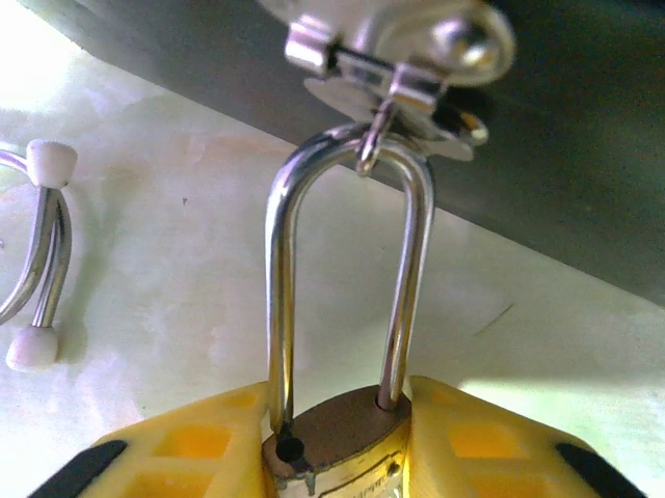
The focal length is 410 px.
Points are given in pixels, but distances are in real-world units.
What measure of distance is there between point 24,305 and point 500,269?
0.134 meters

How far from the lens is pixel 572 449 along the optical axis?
0.197 feet

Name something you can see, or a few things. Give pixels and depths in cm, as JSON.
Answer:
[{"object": "metal latch", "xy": [400, 57], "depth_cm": 4.2}, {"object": "brass padlock", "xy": [348, 433], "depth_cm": 7.2}]

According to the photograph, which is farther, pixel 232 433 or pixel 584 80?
pixel 232 433

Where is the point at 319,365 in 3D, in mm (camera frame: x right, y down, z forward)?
(-3, 30, 106)

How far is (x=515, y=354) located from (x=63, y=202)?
132mm

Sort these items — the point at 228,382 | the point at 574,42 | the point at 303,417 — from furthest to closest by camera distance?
1. the point at 228,382
2. the point at 303,417
3. the point at 574,42

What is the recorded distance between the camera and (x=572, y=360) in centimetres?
9.4

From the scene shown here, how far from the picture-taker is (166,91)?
0.404 feet

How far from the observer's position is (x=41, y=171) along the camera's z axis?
4.39 inches

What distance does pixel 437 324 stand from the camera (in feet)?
0.330

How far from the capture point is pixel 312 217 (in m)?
0.110

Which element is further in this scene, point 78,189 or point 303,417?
point 78,189

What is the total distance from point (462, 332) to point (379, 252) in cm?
2.8

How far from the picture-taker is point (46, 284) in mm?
120

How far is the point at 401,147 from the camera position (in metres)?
0.055

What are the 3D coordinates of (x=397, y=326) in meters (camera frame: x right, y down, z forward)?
(0.012, 0.014, 0.073)

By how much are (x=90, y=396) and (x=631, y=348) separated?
14.3 cm
